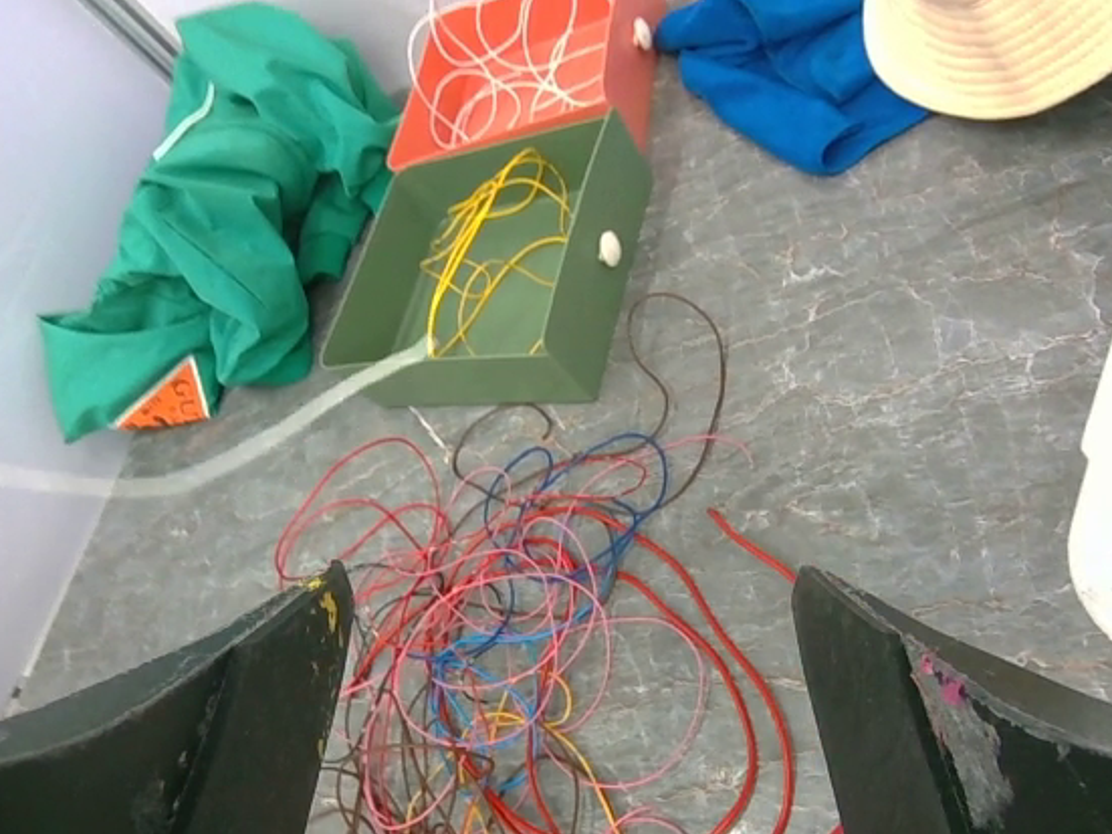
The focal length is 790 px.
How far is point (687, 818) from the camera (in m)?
0.363
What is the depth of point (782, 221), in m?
0.486
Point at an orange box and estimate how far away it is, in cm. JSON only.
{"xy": [515, 65], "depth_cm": 66.2}
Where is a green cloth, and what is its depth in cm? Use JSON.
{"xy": [259, 196], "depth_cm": 60.3}
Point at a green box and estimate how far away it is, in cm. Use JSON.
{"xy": [570, 318], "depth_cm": 46.6}
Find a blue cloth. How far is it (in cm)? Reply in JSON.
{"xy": [780, 65], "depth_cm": 52.5}
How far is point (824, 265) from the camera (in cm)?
45.6
